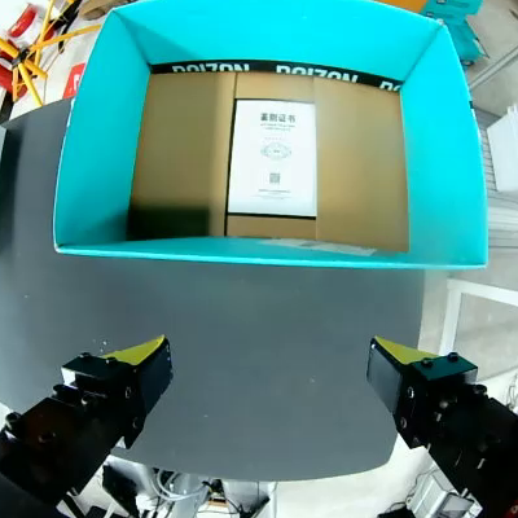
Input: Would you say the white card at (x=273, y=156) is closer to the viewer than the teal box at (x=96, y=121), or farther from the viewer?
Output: Farther.
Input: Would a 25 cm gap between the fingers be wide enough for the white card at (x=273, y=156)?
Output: Yes.
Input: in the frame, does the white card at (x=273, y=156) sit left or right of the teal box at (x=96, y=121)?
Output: Right.
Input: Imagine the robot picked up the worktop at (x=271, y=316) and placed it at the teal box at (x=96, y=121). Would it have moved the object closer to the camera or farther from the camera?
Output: Closer.
